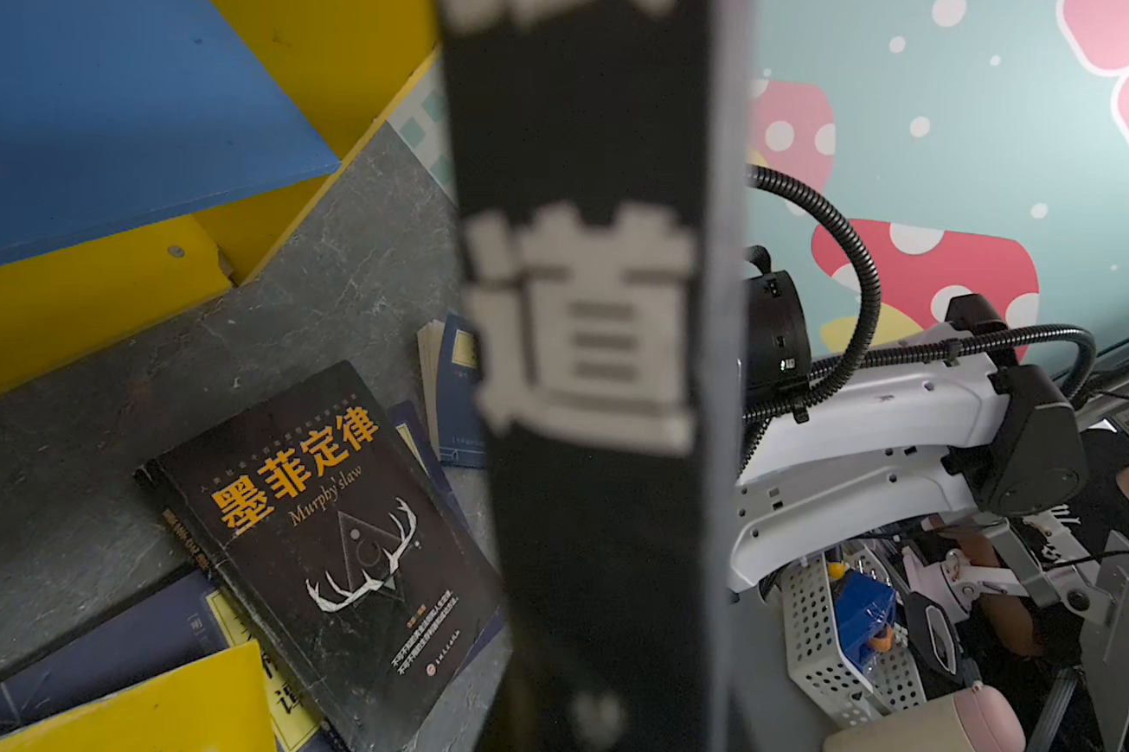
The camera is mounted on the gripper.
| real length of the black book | 8in |
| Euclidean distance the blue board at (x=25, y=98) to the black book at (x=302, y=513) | 10in |
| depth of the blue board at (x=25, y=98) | 10in |
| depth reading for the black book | 14in |
